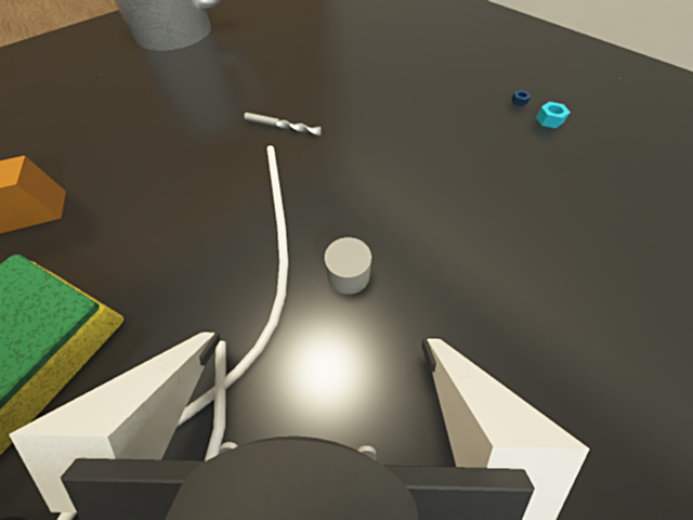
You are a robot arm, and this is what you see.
Tell me the distance from the viewpoint to the cylinder located at (348, 265). (Unit: cm) No need to be exact.

17cm

Quick one: the spot at (347, 108) nearer the lens than the spot at (41, 233)? Write 1 for yes and 0 for no.

0

Give me the depth of the nut located at (550, 118). (Unit: cm) No need to be exact.

26cm

From the camera, how far is the spot at (541, 356)? (Unit: cm) No need to be exact.

16cm

